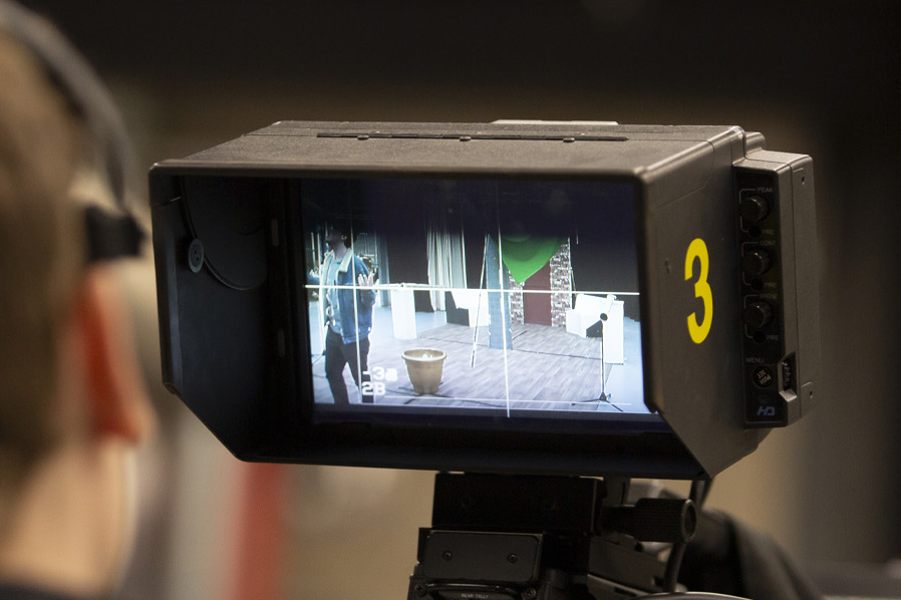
| estimated depth of the monitor screen | 992 mm. |
| camera-to-yellow number 3 sticker distance | 935 mm. |
| the camera viewfinder monitor-the spot at x=43, y=225 closer to camera | The spot at x=43, y=225. |
| measured depth of the spot at x=362, y=355 | 1027 mm. |
| the spot at x=488, y=253 z-depth | 988 mm. |
| range to the spot at x=494, y=237 | 983 mm. |
